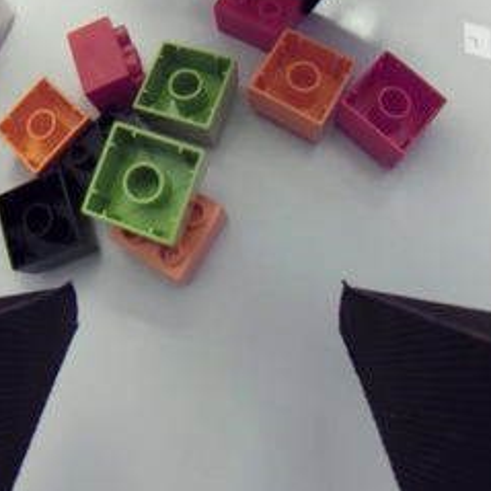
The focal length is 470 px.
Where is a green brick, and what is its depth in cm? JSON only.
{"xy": [150, 167], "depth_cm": 14.8}
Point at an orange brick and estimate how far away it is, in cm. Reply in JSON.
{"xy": [46, 120], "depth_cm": 18.6}
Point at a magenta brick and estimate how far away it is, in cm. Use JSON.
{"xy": [387, 109], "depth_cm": 17.6}
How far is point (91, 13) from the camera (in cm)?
22.0
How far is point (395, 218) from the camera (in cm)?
17.5
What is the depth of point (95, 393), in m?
0.17
